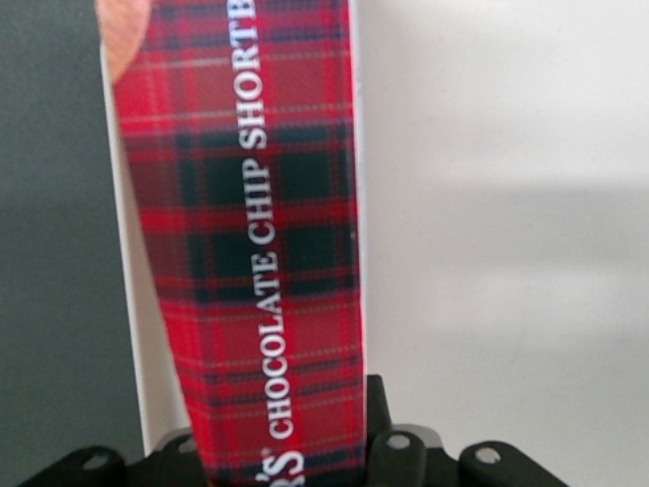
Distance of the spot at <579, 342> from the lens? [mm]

That's 190 mm.

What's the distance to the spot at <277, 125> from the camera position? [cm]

7.3 cm from the camera.

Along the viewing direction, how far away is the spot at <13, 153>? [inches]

I'd say 6.7 in.

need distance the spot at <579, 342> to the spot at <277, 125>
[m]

Around 0.164 m.

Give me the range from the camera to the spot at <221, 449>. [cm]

Looks like 9.1 cm.

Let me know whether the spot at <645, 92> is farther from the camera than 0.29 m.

no

